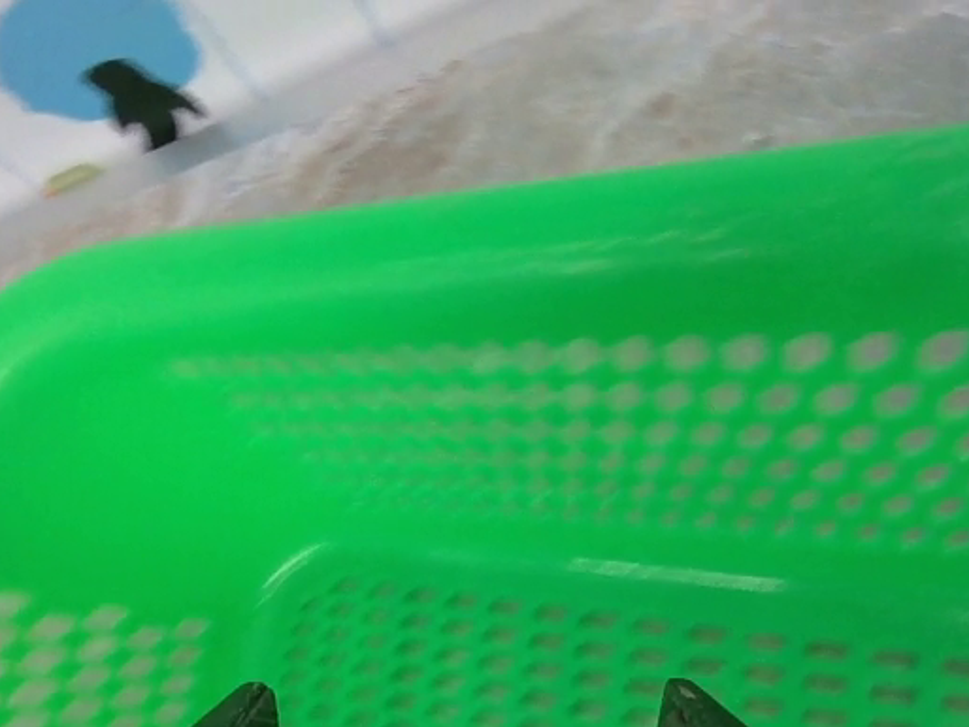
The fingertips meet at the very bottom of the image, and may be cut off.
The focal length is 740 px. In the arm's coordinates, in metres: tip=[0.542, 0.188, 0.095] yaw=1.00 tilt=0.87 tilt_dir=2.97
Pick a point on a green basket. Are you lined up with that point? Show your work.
Green basket: at (768, 462)
Spot straight below the gripper: (614, 714)
Error right in the picture ≈ 0.039 m
Error up in the picture ≈ 0.041 m
Picture right, in the arm's axes = (cos(yaw), sin(yaw)) = (cos(1.00), sin(1.00)) = (0.540, 0.841)
Picture up, in the arm's axes = (-sin(yaw), cos(yaw)) = (-0.841, 0.540)
Move = error right · picture right + error up · picture up = 0.039 · (0.540, 0.841) + 0.041 · (-0.841, 0.540) = (-0.013, 0.055) m
New position = tip + move = (0.542, 0.188) + (-0.013, 0.055) = (0.529, 0.243) m
Distance to move = √((-0.013)² + 0.055²) = 0.057 m
Lined up (within 0.02 m)? 0.057 ≥ 0.02, so no
